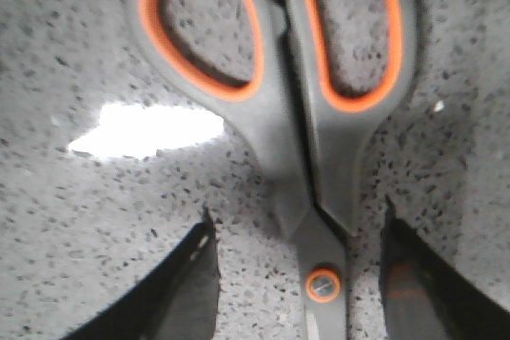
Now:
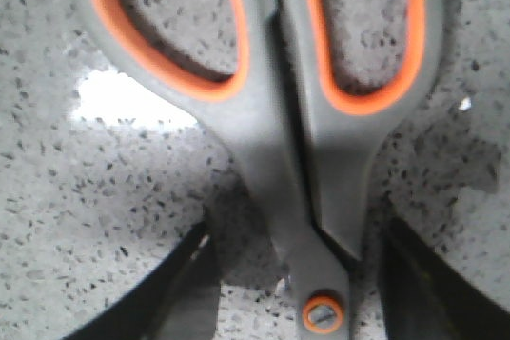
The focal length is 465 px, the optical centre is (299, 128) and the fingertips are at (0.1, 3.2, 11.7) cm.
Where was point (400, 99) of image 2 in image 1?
[384, 99]
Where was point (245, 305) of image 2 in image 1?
[256, 281]
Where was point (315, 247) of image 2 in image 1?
[316, 225]
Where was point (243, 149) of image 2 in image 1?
[257, 141]
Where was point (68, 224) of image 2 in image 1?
[108, 208]
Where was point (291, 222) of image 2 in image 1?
[296, 204]
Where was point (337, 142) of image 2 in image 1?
[334, 135]
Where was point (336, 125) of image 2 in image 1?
[333, 120]
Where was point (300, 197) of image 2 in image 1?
[304, 182]
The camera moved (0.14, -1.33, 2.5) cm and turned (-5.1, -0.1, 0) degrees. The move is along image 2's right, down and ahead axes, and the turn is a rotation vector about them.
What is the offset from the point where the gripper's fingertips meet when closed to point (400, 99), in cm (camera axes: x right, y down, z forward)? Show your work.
Same point in image 1: (384, 99)
Lens distortion: small
Without the rotation = (384, 99) rotated by (5.1, 0.1, 0) degrees = (386, 57)
Disparity in y = 57 − 99 = -42 px
Pixels from centre = 57 − 128 = -71 px
Depth = (focal length × move down − pixels from centre × move ahead) / disparity = (465 × (-1.33) − (-71) × 2.5) / (-42) = (-618.45 − (-177.5)) / (-42) = -440.95 / (-42) = 10.5 cm
Right of the camera = (x − centre x) × depth / focal length = (400 − 299) × 10.5 / 465 = 2.3 cm
Down from the camera = (y − centre y) × depth / focal length = (99 − 128) × 10.5 / 465 = -0.7 cm
Offset = (right, down, depth) − fingertips = (2.3, -0.7, 10.5) − (0.1, 3.2, 11.7) = (2.2, -3.9, -1.2) cm
Between the fingers? no
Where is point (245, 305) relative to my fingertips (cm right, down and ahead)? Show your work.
Same point in image 1: (256, 281)
Lens distortion: small
Without the rotation = (256, 281) rotated by (5.1, 0.1, 0) degrees = (258, 236)
Disparity in y = 236 − 305 = -69 px
Pixels from centre = 236 − 128 = 108 px
Depth = (focal length × move down − pixels from centre × move ahead) / disparity = (465 × (-1.33) − 108 × 2.5) / (-69) = (-618.45 − 270) / (-69) = -888.45 / (-69) = 12.9 cm
Right of the camera = (x − centre x) × depth / focal length = (245 − 299) × 12.9 / 465 = -1.5 cm
Down from the camera = (y − centre y) × depth / focal length = (305 − 128) × 12.9 / 465 = 4.9 cm
Offset = (right, down, depth) − fingertips = (-1.5, 4.9, 12.9) − (0.1, 3.2, 11.7) = (-1.6, 1.7, 1.2) cm
Between the fingers? no
